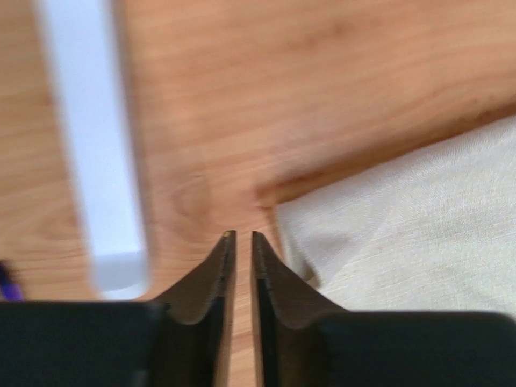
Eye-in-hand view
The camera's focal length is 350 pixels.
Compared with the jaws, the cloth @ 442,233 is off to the right.
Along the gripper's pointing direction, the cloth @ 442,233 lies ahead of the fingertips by 52 mm.
